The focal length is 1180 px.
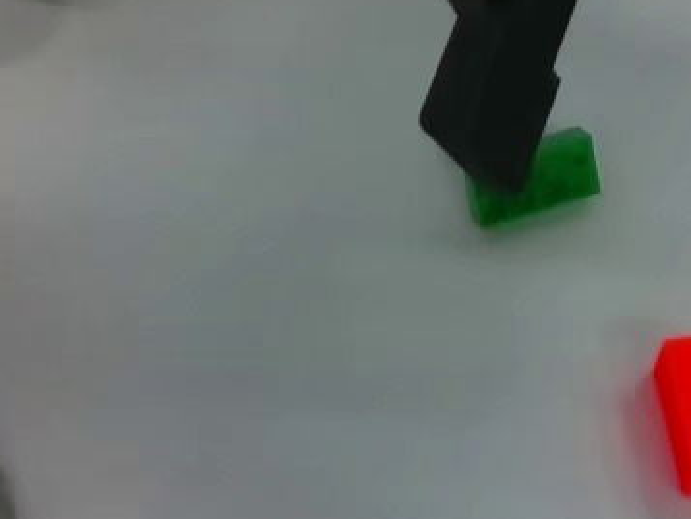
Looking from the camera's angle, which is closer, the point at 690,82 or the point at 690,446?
the point at 690,446

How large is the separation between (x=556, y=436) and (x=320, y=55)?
12.7cm

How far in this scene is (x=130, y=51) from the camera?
1.096ft

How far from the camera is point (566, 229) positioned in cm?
29.3

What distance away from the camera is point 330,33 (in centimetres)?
33.1

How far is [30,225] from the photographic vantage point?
308 millimetres

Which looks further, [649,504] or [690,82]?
[690,82]

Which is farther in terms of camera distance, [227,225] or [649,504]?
[227,225]

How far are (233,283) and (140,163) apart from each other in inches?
1.81

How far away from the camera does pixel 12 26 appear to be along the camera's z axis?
342 mm

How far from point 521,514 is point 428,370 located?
0.040 meters

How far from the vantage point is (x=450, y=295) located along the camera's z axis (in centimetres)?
28.6

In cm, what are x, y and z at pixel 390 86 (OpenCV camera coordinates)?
(1.2, -4.7, 32.0)

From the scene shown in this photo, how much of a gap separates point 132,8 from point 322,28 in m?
0.056

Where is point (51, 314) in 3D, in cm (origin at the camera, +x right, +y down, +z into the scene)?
(-7.3, 1.4, 29.4)

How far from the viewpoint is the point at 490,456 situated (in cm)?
26.5

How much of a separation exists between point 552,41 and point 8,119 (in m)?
0.206

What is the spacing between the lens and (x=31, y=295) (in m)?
0.297

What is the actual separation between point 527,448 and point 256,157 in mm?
106

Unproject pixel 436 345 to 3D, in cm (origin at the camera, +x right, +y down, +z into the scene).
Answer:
(2.2, 2.1, 28.0)

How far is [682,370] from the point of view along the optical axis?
0.840 feet
